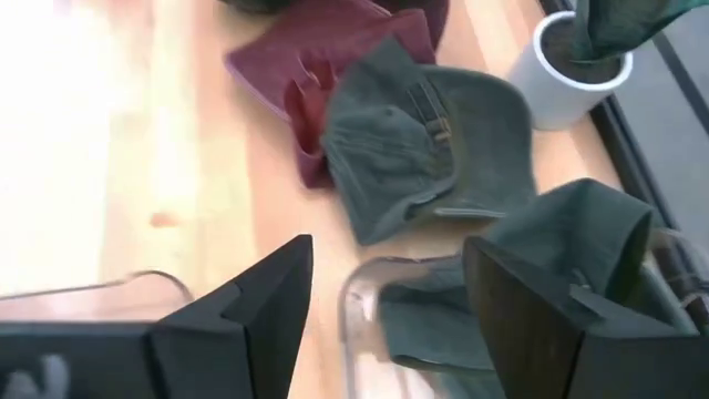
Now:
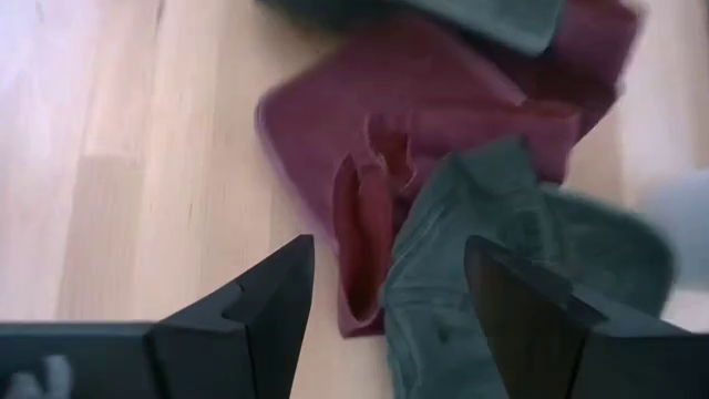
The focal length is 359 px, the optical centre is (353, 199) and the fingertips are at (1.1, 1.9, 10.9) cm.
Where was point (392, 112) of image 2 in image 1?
[315, 46]
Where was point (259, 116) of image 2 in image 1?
[227, 58]
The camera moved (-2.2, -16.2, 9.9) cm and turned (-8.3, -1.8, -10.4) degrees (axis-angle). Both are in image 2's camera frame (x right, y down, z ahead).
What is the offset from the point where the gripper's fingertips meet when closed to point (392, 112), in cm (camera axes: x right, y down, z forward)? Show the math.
Match in image 1: (315, 46)
Lens distortion: small
Without the rotation = (315, 46) rotated by (8.3, 1.8, 10.4) degrees = (359, -23)
Shift in y = -23 - 112 = -135 px
Pixels from centre = -23 - 199 = -222 px
Depth = (focal length * move down - pixels from centre * move ahead) / shift = (359 * (-16.2) - (-222) * 9.9) / (-135) = (-5815.8 - (-2197.8)) / (-135) = -3618 / (-135) = 26.8 cm
Right of the camera = (x - centre x) * depth / focal length = (392 - 353) * 26.8 / 359 = 2.9 cm
Down from the camera = (y - centre y) * depth / focal length = (112 - 199) * 26.8 / 359 = -6.5 cm
Offset = (right, down, depth) - fingertips = (2.9, -6.5, 26.8) - (1.1, 1.9, 10.9) = (1.8, -8.4, 15.9) cm
Is that point where the fingertips would close? no
